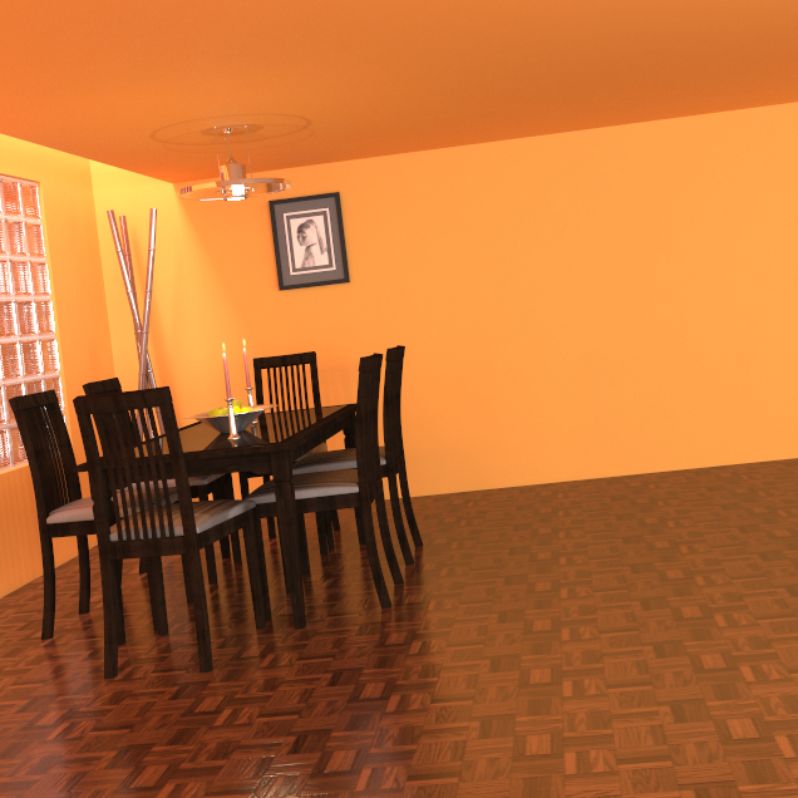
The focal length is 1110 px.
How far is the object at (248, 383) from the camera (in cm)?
425.8
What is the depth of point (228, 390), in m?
3.69
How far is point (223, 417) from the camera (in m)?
3.94
